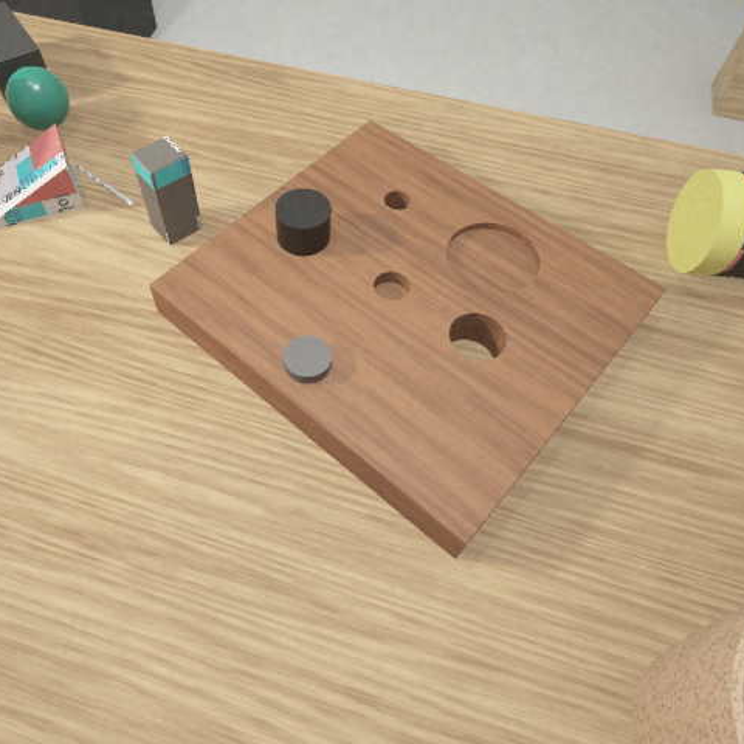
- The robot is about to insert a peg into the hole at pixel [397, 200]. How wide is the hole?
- About 1.6 cm.
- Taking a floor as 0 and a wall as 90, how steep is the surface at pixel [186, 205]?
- About 90°.
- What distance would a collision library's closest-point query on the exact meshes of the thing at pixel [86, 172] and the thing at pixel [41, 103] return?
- About 3.5 cm.
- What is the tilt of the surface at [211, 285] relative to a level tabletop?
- About 0°.
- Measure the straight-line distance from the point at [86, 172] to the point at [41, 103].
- About 5.2 cm.
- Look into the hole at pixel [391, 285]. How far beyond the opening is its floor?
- About 0.9 cm.
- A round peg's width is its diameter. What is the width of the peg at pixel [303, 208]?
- About 3.0 cm.
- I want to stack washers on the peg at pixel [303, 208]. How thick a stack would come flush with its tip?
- About 2.1 cm.
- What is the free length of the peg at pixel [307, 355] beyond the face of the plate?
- About 0.7 cm.
